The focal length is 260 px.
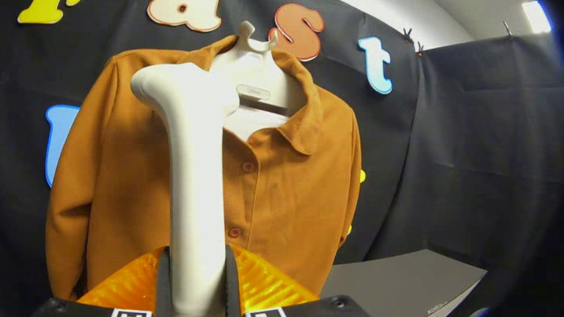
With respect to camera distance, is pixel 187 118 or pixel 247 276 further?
pixel 187 118

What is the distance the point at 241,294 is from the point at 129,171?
0.773 ft

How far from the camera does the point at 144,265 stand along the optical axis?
0.100m

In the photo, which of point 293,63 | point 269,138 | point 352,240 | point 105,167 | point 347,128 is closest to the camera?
point 105,167

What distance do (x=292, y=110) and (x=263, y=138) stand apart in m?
0.071

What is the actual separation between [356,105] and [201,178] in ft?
3.000

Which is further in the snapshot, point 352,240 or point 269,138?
point 352,240

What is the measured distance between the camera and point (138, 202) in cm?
26.5

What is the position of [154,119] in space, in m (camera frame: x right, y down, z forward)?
(-0.149, -0.052, 0.273)

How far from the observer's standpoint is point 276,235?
1.142 feet

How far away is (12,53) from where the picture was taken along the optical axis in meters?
0.361

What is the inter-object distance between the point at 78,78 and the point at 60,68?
68 millimetres

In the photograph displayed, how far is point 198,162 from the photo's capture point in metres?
0.126

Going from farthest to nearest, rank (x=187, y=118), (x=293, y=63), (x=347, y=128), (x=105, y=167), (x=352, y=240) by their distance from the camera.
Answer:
(x=352, y=240) → (x=347, y=128) → (x=293, y=63) → (x=105, y=167) → (x=187, y=118)

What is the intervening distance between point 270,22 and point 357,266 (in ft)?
2.884

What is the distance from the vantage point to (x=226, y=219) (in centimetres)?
31.6

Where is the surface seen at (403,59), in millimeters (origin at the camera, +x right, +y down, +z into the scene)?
(631, -505, 1070)

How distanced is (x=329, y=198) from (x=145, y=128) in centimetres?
28.2

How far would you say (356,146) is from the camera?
1.408 ft

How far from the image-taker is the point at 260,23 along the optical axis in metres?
0.752

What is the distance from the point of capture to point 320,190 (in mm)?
378

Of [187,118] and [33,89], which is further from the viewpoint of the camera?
[33,89]

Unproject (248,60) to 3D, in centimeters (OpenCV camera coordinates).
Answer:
(-4.3, -16.1, 34.7)
